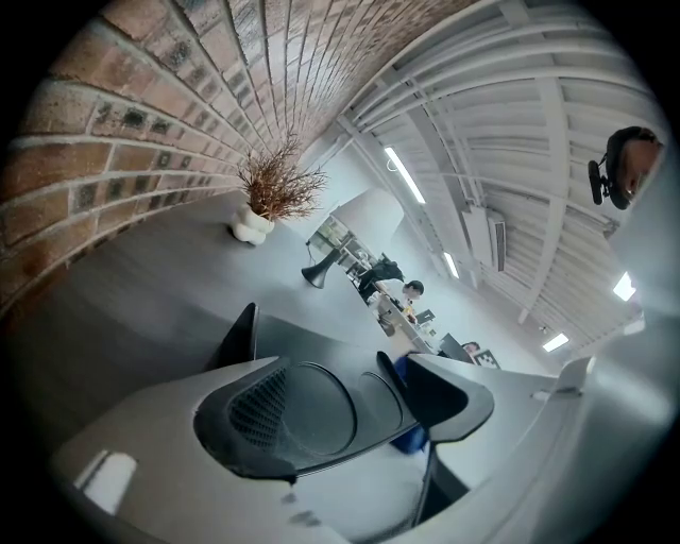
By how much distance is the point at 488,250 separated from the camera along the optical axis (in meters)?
2.32

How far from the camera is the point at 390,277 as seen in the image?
2.47 metres

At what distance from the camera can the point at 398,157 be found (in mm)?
2067

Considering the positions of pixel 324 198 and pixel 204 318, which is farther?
pixel 324 198

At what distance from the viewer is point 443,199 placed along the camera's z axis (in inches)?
100.06

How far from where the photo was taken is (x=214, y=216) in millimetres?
341

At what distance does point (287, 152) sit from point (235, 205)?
33.8 cm

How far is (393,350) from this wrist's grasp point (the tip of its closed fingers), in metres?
0.58

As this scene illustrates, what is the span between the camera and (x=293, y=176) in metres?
0.32

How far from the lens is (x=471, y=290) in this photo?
3.67 meters

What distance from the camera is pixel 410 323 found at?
155.4 centimetres

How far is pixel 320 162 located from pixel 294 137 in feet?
6.24

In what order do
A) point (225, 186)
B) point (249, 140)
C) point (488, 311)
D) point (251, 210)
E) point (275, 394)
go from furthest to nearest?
1. point (488, 311)
2. point (225, 186)
3. point (249, 140)
4. point (251, 210)
5. point (275, 394)

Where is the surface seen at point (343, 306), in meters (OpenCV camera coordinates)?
(0.000, 0.119, 0.574)

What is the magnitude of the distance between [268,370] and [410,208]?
3971mm

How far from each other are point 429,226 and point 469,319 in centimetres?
259.2

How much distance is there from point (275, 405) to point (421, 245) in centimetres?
468.3

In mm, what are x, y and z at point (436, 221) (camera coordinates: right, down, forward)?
(2160, -1223, 3361)

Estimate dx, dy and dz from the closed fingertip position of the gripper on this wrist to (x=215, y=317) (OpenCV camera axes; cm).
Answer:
(-17.8, 0.4, 6.5)

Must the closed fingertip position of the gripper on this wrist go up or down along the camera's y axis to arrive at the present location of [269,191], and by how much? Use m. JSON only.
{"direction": "up", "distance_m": 0.237}

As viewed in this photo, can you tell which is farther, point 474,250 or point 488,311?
point 488,311

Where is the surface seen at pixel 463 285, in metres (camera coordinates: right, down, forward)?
(3.297, 0.319, 3.814)

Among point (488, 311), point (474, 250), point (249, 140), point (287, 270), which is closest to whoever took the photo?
point (287, 270)

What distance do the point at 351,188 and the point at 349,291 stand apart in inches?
125.99

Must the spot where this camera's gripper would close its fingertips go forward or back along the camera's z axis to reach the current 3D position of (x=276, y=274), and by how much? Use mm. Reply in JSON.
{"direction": "forward", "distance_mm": 280}

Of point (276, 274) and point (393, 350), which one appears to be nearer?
point (276, 274)

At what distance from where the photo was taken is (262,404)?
72mm
